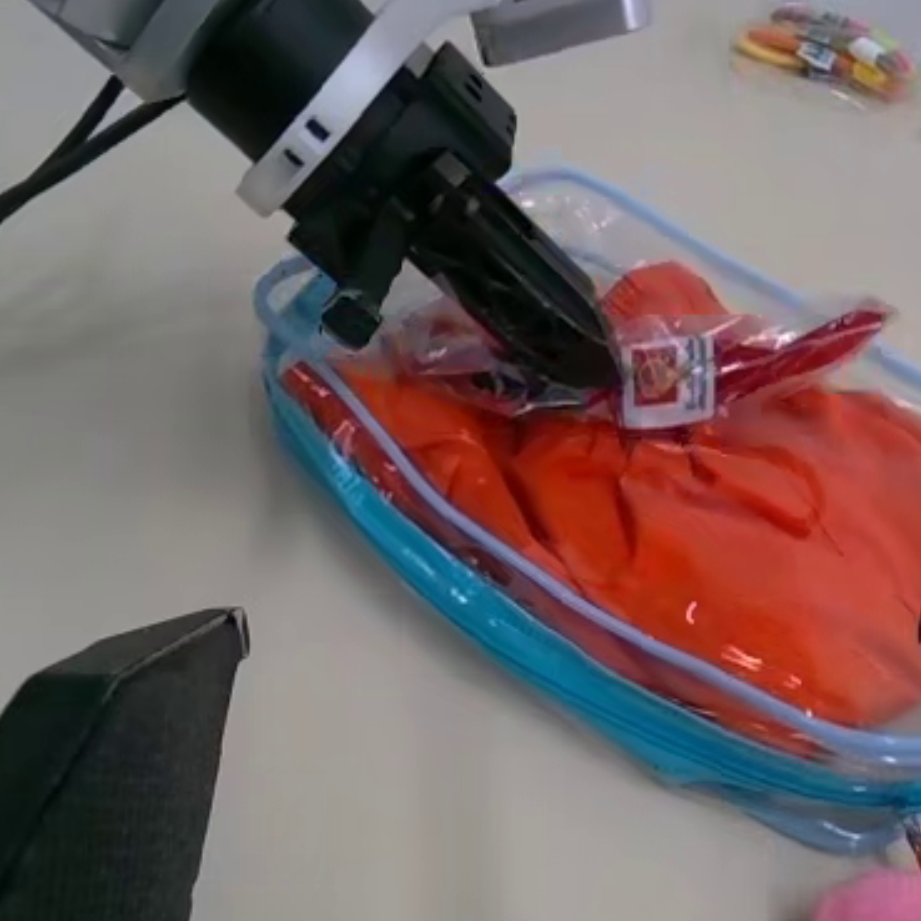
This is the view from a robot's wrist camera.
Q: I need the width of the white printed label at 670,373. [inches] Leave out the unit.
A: 1.1
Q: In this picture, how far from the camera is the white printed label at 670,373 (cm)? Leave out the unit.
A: 28.7
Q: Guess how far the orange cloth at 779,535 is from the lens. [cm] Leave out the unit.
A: 27.1
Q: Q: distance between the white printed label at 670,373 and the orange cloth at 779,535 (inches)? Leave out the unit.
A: 2.3
